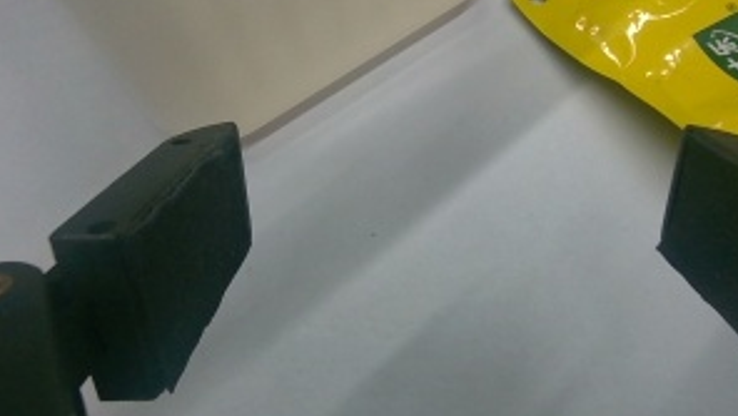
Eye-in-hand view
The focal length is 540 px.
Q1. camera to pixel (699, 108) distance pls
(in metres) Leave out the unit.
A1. 0.144

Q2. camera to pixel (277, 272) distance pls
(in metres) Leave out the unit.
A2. 0.148

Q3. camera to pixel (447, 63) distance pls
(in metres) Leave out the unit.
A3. 0.184

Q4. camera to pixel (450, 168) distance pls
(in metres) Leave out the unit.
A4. 0.159

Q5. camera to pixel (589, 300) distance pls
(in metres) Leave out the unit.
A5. 0.130

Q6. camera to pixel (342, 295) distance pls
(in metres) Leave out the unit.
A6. 0.142

